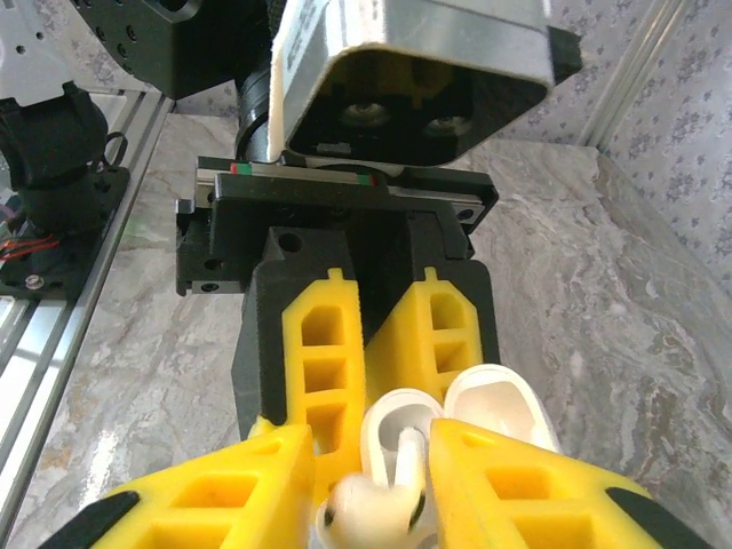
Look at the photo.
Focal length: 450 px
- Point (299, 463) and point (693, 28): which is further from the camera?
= point (693, 28)
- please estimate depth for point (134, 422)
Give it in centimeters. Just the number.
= 33.3
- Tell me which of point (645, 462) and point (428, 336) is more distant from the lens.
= point (645, 462)
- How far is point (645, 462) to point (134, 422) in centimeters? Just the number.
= 41.2
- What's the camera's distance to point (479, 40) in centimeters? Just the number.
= 7.5
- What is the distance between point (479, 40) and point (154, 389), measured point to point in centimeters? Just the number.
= 36.0
